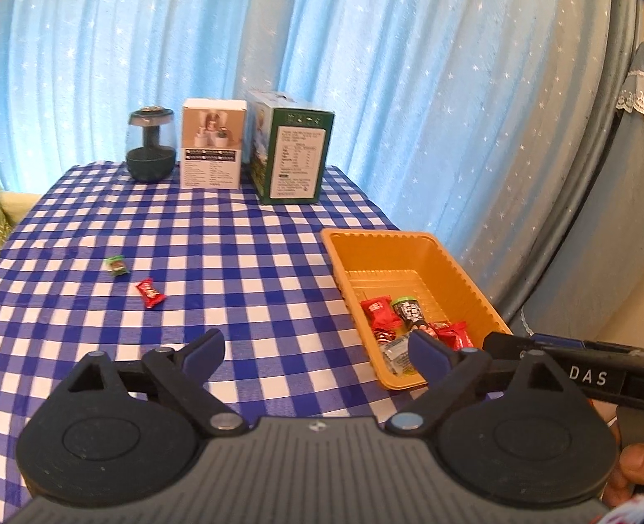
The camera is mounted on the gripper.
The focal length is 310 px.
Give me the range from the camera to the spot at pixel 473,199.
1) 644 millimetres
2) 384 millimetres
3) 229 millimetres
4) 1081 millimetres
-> 4
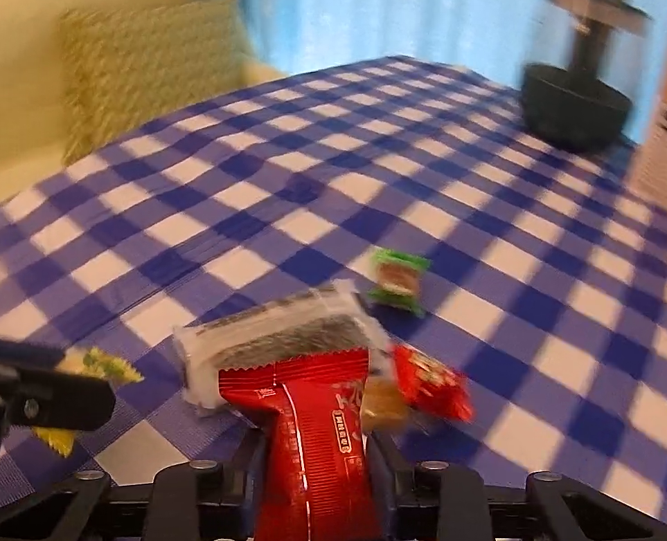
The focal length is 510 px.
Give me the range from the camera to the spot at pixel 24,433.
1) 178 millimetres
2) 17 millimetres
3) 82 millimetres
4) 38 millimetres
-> 1
